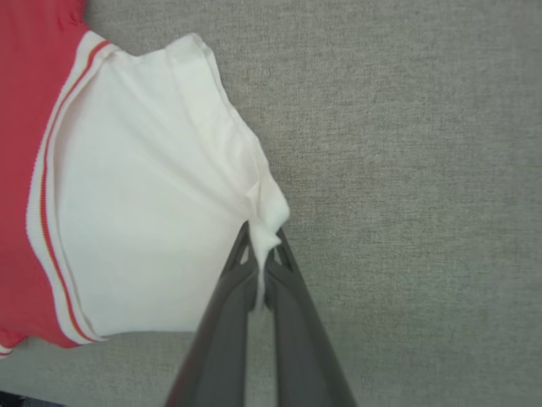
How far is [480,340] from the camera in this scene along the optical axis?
0.419ft

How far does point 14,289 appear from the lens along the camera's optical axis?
14.1cm

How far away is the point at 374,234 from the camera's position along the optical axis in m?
0.128

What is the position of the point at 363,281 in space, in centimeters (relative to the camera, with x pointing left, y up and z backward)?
(-4.2, -3.6, -13.0)

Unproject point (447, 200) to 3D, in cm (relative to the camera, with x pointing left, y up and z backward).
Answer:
(-7.6, 0.1, -12.6)

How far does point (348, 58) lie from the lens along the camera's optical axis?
0.127 m

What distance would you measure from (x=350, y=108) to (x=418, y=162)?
38 millimetres

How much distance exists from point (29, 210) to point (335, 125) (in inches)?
6.43

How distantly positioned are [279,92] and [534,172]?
11.5 cm

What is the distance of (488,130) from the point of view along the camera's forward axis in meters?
0.124

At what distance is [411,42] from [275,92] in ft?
0.210

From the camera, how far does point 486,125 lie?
0.124 m

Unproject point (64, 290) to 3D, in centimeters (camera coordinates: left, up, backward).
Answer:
(11.0, -4.6, -13.8)

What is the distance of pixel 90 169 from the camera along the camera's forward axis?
0.438 ft

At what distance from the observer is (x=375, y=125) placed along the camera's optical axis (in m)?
0.127

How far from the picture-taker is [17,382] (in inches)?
5.67

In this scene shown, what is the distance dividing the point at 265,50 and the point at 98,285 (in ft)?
0.475

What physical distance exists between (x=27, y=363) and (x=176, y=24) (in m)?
0.203
